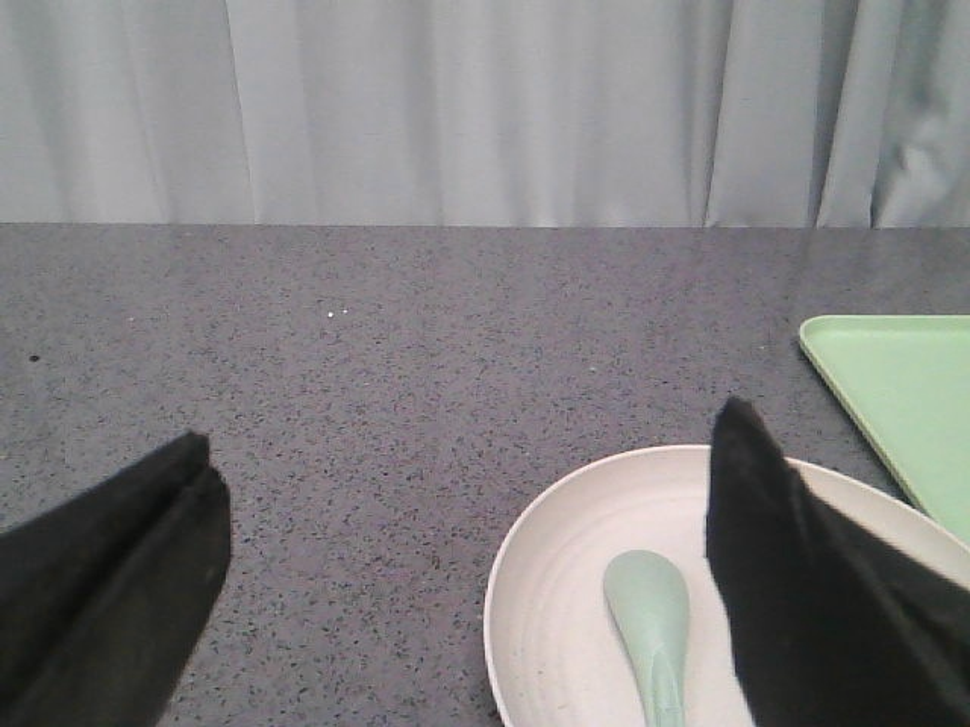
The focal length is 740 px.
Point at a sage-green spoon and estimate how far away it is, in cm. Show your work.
Pixel: (644, 586)
Edges: (627, 647), (686, 630)
Size in pixels = sqrt((686 - 627)**2 + (647 - 630)**2) = 61 px
Physical size ~ 2.6 cm
Distance = focal length * physical size / size in pixels = 740 * 2.6 / 61 = 31.5 cm
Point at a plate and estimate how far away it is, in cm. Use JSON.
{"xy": [561, 673], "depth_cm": 30.9}
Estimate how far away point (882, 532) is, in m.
0.35
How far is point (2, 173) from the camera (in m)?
0.70
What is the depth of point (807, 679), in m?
0.08
